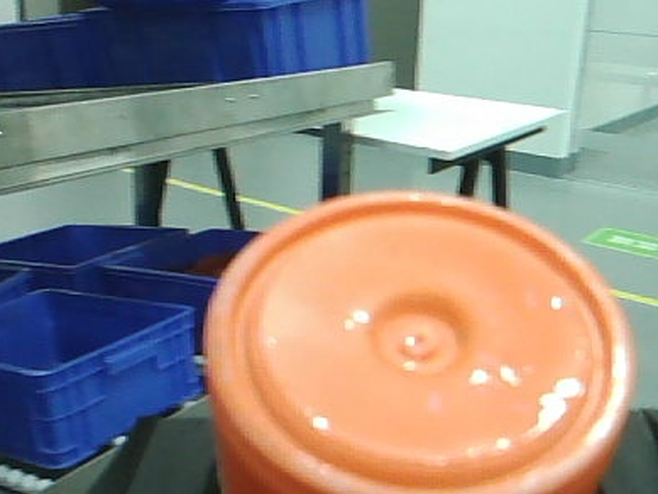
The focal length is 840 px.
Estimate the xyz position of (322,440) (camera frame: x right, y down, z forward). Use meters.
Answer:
(-0.001, 0.018, 0.077)

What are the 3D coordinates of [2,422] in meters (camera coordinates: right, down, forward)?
(-0.483, 0.261, 1.295)

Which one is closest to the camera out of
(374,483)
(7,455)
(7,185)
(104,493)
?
(374,483)

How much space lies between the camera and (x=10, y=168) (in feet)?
3.22

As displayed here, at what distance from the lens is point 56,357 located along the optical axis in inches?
62.74

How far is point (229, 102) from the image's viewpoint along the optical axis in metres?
1.24

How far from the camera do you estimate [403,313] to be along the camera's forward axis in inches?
3.50

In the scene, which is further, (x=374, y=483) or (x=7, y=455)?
(x=7, y=455)

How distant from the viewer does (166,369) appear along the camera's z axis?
1.41 m

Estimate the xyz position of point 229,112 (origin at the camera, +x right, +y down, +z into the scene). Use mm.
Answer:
(-145, -198, 1241)

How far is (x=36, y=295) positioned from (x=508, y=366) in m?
1.58

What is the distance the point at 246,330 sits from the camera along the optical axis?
8.7cm

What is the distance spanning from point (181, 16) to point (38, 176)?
467 millimetres

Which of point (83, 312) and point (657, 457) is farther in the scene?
point (83, 312)

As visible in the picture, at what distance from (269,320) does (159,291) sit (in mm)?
1580

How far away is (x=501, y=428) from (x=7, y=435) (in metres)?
1.35

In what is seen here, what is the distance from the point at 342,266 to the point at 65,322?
1566 millimetres

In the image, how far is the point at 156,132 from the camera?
112.4cm

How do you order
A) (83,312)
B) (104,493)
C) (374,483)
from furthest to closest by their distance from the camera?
(83,312) > (104,493) > (374,483)

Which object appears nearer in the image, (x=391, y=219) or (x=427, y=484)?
(x=427, y=484)

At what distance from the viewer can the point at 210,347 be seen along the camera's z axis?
8.7 cm

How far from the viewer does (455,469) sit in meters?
0.08
